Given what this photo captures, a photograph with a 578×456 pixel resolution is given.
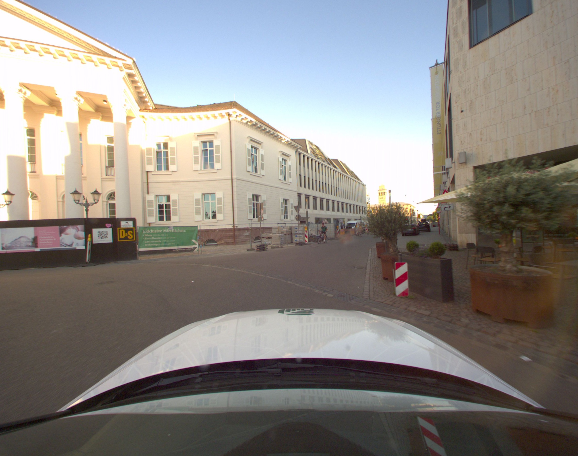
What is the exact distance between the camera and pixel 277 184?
27.0m

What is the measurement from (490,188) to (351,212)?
50.2 m

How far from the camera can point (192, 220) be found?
21.4 metres

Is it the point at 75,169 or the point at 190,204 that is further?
the point at 190,204

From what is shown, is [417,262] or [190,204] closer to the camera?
[417,262]

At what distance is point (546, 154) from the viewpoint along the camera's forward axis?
9.58 meters

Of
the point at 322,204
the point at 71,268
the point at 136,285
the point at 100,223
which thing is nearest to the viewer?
the point at 136,285

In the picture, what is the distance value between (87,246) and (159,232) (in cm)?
340

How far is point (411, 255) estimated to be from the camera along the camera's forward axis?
195 inches

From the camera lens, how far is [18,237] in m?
11.3

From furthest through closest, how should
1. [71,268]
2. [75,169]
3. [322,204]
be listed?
[322,204] → [75,169] → [71,268]

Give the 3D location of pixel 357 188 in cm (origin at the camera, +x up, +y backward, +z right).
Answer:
(972, -5595, 1657)

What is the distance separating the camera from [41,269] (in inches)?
431

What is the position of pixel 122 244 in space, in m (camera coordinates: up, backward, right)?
(-1.01, -12.59, -9.95)

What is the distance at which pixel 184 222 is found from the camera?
2162 cm

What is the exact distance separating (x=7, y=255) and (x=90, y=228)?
13.5ft

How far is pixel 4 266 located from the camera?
11219mm

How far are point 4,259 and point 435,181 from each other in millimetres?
35109

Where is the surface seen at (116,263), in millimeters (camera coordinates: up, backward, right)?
(-2024, -12140, -9906)

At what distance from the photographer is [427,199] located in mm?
8362

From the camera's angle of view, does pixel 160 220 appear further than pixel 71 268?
Yes

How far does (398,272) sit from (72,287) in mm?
8570

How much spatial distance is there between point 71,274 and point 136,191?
14279mm
